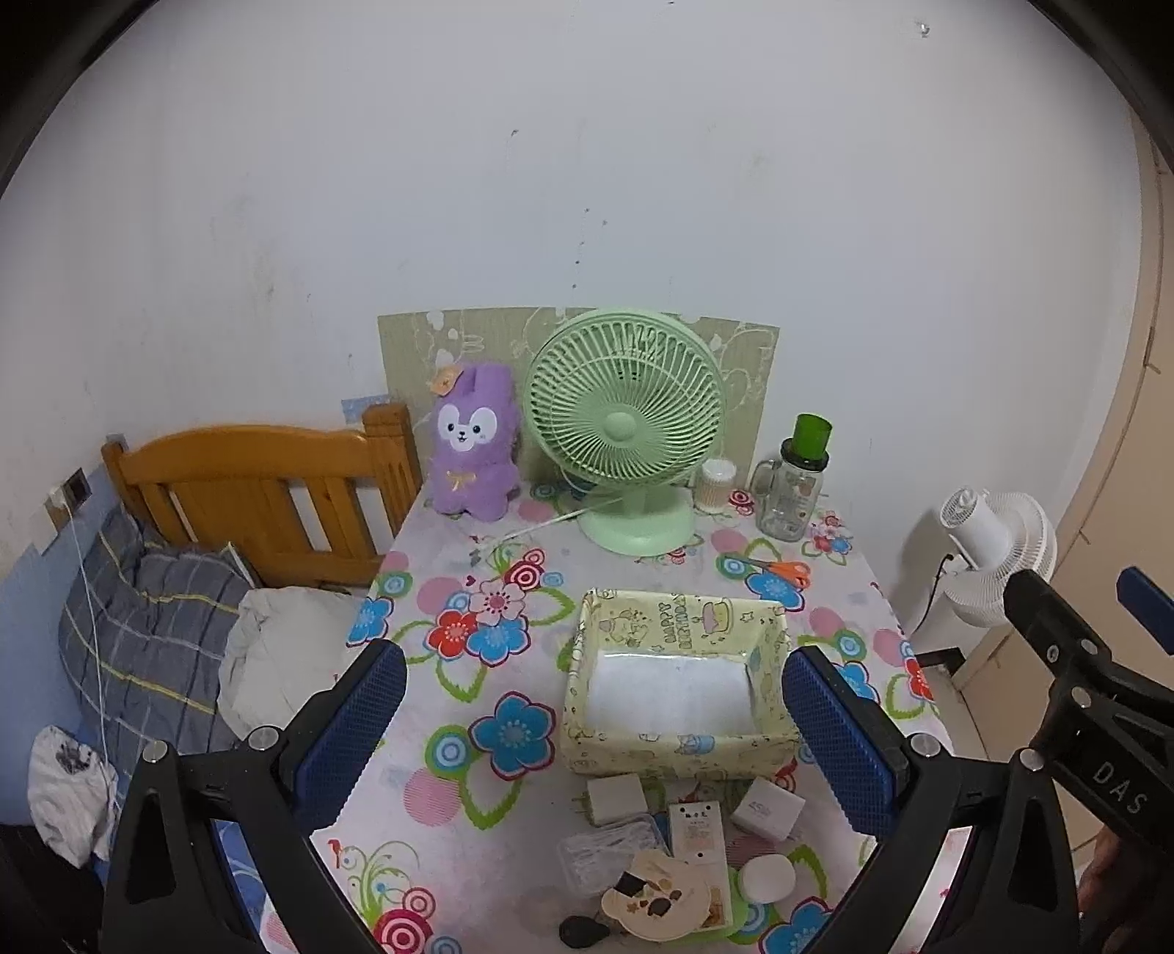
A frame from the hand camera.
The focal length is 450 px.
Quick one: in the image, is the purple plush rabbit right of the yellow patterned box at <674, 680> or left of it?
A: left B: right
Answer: A: left
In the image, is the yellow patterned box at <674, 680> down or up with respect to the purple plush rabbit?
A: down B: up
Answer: A: down
